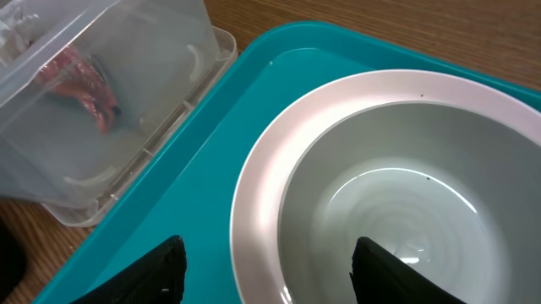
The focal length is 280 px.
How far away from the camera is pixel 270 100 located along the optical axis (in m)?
0.210

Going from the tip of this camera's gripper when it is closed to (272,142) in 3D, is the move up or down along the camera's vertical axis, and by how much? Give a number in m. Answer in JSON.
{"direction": "up", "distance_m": 0.040}

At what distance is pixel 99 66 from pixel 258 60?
0.378 feet

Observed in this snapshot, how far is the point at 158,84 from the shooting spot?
0.619 ft

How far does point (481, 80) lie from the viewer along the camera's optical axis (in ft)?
0.565

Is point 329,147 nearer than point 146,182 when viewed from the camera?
Yes

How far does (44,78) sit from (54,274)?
141mm

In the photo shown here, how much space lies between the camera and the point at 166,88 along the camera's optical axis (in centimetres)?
19.9

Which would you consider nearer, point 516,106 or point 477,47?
point 516,106

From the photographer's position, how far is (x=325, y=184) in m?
0.156

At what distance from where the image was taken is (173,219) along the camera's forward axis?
18.3 centimetres

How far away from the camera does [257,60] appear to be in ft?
0.718

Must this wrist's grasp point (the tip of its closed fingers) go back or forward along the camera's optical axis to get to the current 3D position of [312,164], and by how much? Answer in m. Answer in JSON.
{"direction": "forward", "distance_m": 0.042}

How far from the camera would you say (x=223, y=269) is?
16.5cm

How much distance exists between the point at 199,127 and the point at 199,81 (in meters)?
0.049

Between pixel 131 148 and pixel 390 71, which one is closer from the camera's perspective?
pixel 390 71

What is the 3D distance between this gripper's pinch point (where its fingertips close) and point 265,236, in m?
0.065

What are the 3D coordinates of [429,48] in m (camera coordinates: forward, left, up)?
(0.210, -0.125, 0.079)

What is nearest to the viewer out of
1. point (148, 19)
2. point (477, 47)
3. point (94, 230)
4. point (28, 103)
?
point (28, 103)

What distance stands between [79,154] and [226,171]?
0.090 metres

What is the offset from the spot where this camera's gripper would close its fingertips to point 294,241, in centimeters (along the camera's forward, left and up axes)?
(3.7, -1.3, -0.9)

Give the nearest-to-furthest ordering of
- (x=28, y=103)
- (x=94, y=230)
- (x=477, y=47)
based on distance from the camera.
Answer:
(x=28, y=103) → (x=94, y=230) → (x=477, y=47)

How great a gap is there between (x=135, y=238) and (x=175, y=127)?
0.278 ft

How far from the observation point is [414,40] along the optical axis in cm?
21.5

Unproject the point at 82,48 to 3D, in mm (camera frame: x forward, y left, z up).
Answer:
(125, 86, 47)

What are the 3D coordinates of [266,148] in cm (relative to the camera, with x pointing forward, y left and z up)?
(17.2, 0.1, 0.2)

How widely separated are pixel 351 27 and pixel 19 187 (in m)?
0.253
